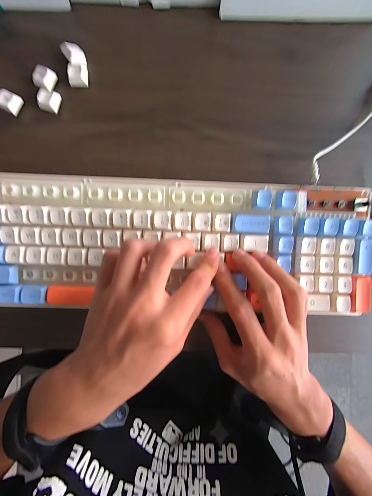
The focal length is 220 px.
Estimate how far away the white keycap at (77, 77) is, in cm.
23.3
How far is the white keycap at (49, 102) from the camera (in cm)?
23.2
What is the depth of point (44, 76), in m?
0.227
